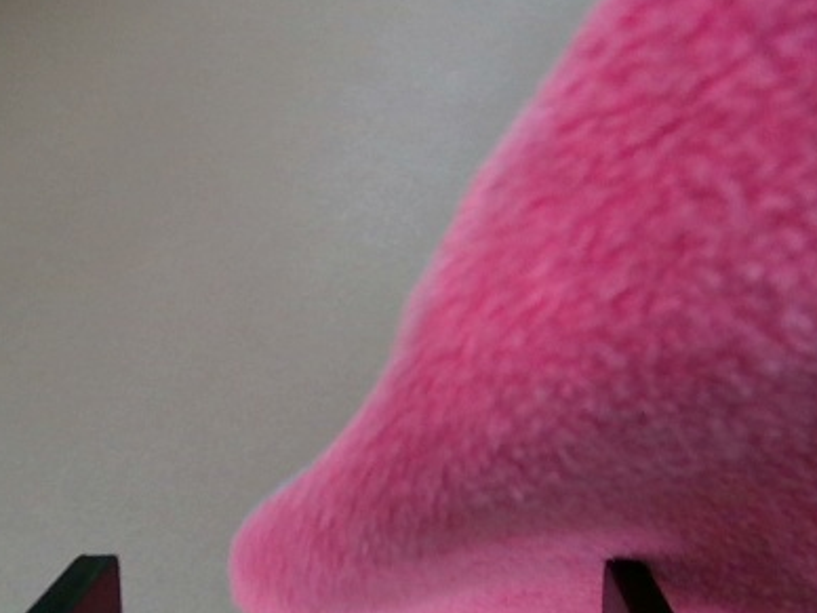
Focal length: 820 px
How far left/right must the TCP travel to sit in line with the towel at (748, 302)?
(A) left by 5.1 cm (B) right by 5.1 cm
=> B
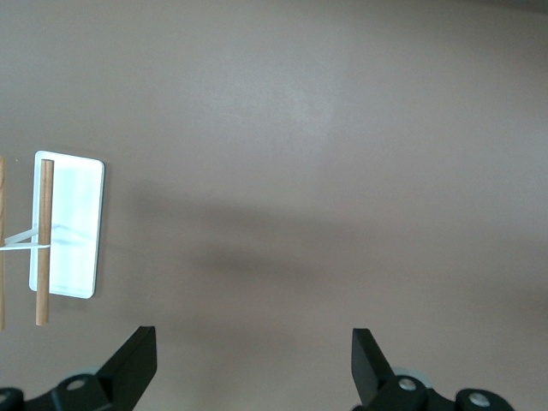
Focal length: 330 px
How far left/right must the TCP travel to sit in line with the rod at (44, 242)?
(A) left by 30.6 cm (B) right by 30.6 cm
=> A
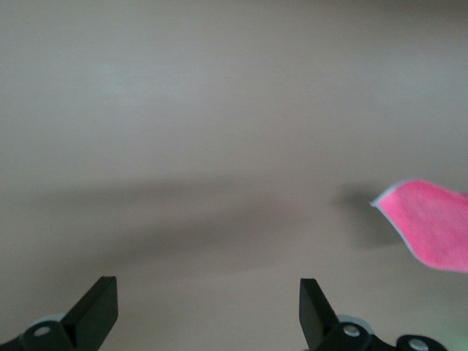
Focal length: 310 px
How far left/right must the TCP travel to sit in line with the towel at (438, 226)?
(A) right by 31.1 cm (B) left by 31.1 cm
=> A
